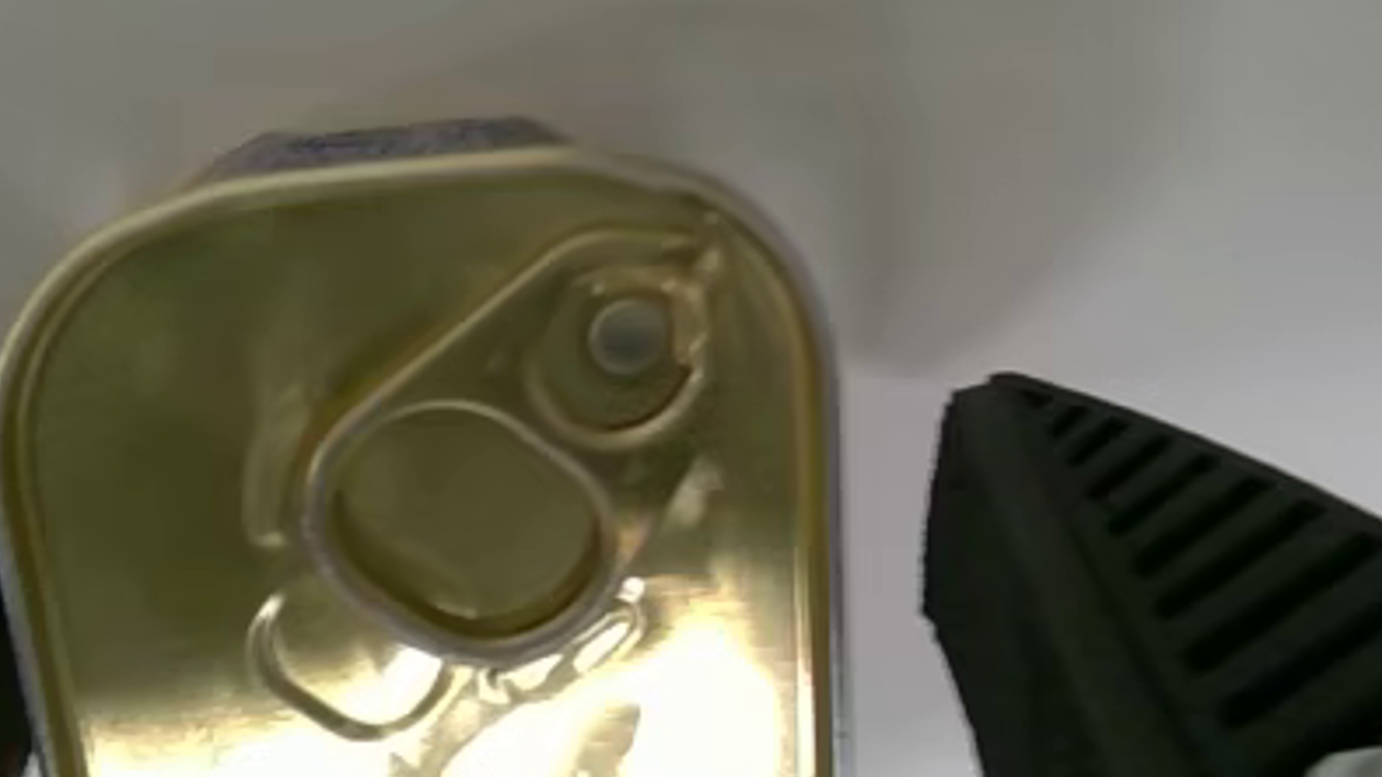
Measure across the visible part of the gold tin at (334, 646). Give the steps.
True size ≈ 5.6 cm
Opposite edges: (25, 652), (830, 638)
Size in pixels = √((830 − 25)² + (652 − 638)²) = 805 px
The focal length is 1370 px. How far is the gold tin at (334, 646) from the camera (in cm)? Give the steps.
Distance = focal length × true size / size in pixels = 1370 × 5.6 / 805 = 9.5 cm
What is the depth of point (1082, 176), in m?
0.14
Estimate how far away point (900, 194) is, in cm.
14.0
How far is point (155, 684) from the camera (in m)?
0.09
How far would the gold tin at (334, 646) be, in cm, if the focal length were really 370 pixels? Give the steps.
Distance = focal length × true size / size in pixels = 370 × 5.6 / 805 = 2.6 cm
